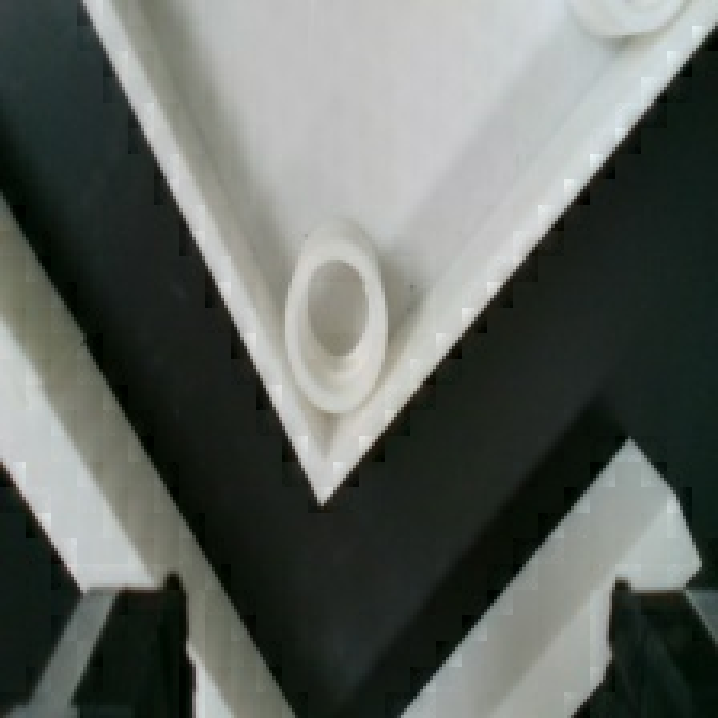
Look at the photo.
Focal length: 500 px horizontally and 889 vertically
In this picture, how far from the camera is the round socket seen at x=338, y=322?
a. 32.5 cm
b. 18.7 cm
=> b.
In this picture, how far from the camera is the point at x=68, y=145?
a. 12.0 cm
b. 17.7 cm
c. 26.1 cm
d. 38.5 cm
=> b.
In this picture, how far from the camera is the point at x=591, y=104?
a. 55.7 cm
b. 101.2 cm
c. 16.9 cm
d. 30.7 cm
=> c.
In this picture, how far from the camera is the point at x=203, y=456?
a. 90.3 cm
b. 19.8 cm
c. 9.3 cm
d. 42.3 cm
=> b.
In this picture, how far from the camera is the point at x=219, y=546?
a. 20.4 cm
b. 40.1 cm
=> a.
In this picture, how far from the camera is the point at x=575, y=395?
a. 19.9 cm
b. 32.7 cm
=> a.
